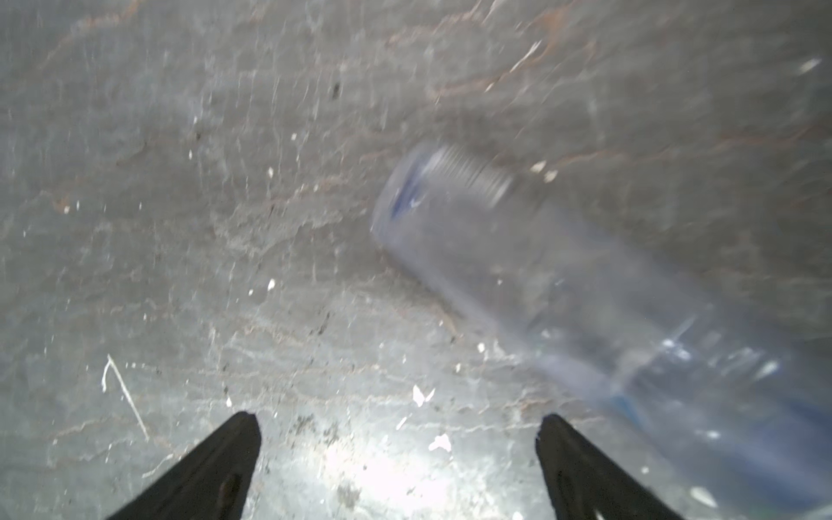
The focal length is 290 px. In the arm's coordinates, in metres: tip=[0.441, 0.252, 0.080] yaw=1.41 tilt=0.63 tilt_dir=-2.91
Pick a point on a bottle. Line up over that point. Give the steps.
Bottle: at (674, 360)
Going straight down, the gripper lands at: (428, 373)
Error right in the image ≈ 0.111 m
Error up in the image ≈ 0.011 m
Image right, in the arm's axes = (cos(yaw), sin(yaw)) = (cos(1.41), sin(1.41)) = (0.160, 0.987)
Image up, in the arm's axes = (-sin(yaw), cos(yaw)) = (-0.987, 0.160)
Move = error right × image right + error up × image up = 0.111 × (0.160, 0.987) + 0.011 × (-0.987, 0.160) = (0.007, 0.111) m
Goal = tip + move = (0.441, 0.252) + (0.007, 0.111) = (0.448, 0.363) m
Distance to move = √(0.007² + 0.111²) = 0.111 m
Already lined up (within 0.02 m)? 0.111 ≥ 0.02, so no
